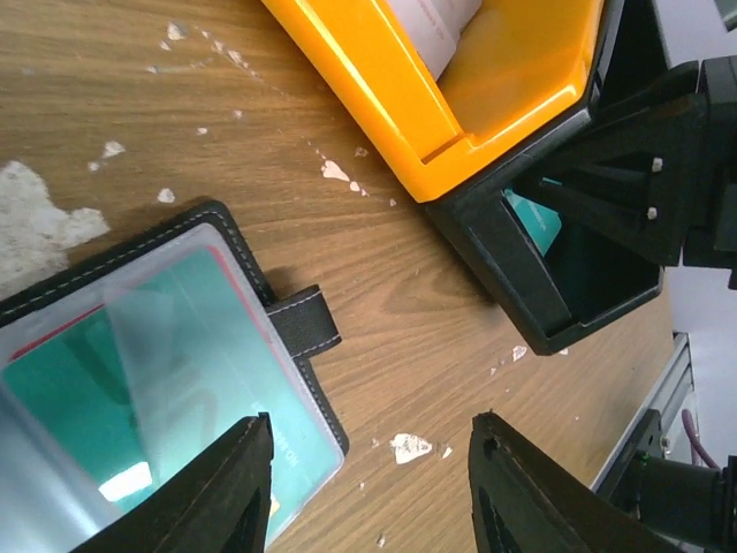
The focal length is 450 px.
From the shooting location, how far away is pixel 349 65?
141mm

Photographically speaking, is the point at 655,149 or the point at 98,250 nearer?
the point at 98,250

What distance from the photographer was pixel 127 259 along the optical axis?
11.8 cm

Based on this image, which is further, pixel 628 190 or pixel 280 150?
pixel 628 190

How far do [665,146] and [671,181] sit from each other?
0.045 feet

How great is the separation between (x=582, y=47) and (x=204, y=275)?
0.151m

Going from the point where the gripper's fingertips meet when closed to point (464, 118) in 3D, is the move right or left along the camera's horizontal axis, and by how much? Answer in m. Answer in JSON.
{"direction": "right", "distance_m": 0.037}

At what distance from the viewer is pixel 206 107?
142mm

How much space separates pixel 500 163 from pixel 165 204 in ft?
0.380

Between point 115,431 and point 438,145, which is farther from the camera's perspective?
point 438,145

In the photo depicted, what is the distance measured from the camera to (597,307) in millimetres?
226

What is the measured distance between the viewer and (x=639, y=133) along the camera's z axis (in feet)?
0.559

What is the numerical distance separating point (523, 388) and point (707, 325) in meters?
0.459

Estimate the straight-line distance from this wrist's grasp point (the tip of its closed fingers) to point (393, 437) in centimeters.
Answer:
10.7

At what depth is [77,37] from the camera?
11.8 centimetres

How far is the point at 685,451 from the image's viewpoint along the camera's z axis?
0.571 m

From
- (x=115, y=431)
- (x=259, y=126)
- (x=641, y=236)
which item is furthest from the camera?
(x=641, y=236)

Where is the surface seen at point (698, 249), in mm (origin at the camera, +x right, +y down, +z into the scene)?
(133, -13, 179)

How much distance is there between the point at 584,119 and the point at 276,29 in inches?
4.53

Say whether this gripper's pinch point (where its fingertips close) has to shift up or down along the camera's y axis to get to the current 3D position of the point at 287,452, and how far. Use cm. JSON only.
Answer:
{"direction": "down", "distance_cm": 1.9}

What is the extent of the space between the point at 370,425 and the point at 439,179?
0.336 ft

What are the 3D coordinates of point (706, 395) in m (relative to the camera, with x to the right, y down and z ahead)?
(0.466, 0.157, 0.613)

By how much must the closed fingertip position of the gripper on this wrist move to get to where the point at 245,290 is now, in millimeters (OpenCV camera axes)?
(-36, -31, 36)

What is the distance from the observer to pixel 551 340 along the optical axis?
226 millimetres

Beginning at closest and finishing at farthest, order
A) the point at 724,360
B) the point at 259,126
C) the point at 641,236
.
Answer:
1. the point at 259,126
2. the point at 641,236
3. the point at 724,360

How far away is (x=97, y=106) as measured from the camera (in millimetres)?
120

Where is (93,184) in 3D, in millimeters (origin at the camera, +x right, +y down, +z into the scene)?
(-72, -26, 119)
